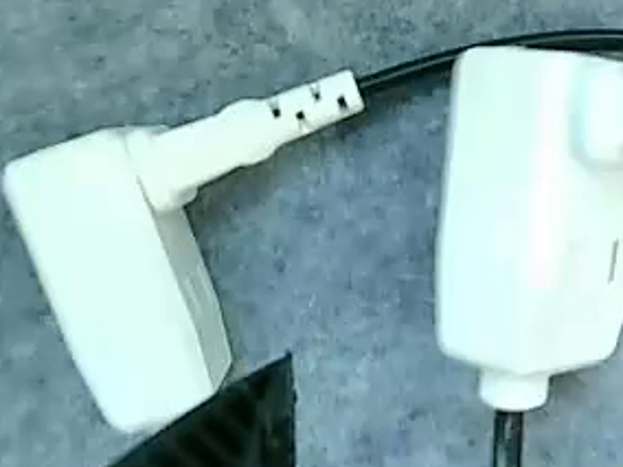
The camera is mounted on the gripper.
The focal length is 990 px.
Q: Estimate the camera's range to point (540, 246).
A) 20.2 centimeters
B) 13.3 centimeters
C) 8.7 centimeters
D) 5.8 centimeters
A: B
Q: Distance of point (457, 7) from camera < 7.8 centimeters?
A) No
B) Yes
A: A
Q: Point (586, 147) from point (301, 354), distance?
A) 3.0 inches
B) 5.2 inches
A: A
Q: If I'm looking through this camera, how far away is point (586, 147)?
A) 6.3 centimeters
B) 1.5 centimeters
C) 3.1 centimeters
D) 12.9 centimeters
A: D
